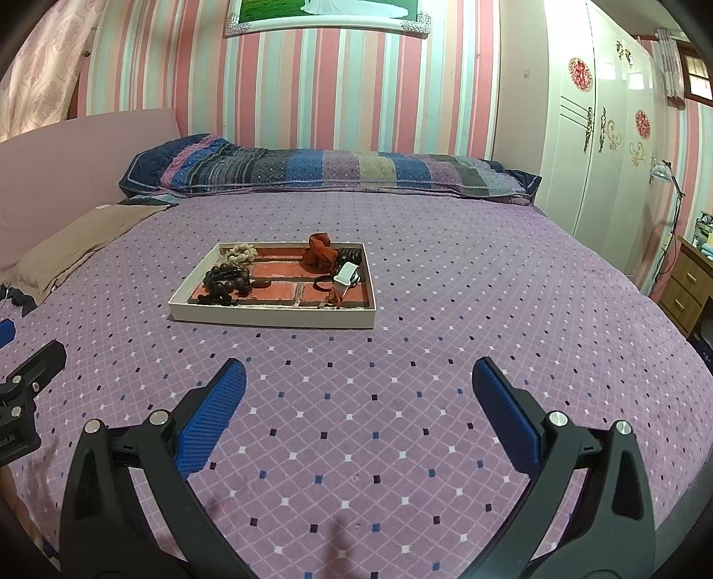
| closest between the spot at pixel <220, 116> and the spot at pixel <334, 450> | The spot at pixel <334, 450> |
| closest between the spot at pixel <200, 475> and the spot at pixel <408, 344> | The spot at pixel <200, 475> |
| closest between the spot at pixel <498, 206> and the spot at pixel <382, 445> | The spot at pixel <382, 445> |
| distance camera to the spot at pixel <482, 203> | 116.0 cm |
| distance between the spot at pixel <334, 450> and the spot at pixel <382, 445> | 4.8 cm |
| Distance (the spot at pixel <498, 206>, the spot at pixel <482, 203>) | 8.9 cm |
